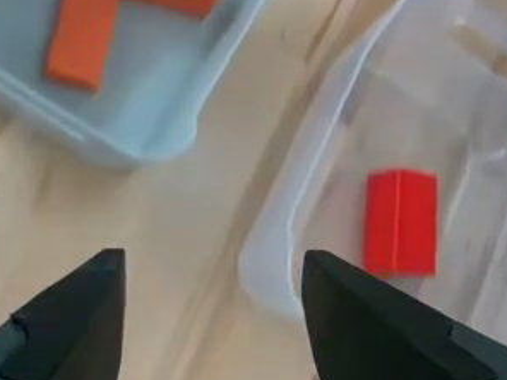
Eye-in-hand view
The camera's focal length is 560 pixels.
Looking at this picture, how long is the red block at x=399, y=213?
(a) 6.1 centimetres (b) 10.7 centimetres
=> (a) 6.1 centimetres
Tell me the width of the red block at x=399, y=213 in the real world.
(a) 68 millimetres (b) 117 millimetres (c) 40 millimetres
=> (c) 40 millimetres
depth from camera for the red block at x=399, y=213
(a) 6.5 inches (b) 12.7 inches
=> (b) 12.7 inches
